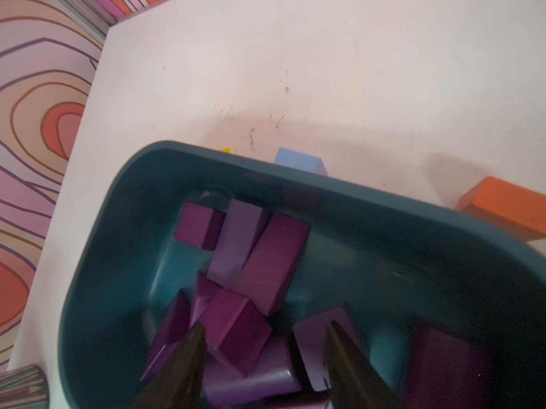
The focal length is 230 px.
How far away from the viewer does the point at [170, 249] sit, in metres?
0.213 metres
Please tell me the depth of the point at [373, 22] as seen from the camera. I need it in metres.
0.190 metres
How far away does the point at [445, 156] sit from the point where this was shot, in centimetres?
15.0 centimetres
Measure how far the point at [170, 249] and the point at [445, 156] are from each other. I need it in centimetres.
22.6 centimetres
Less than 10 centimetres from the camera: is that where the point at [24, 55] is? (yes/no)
No
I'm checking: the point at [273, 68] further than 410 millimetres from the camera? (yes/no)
No
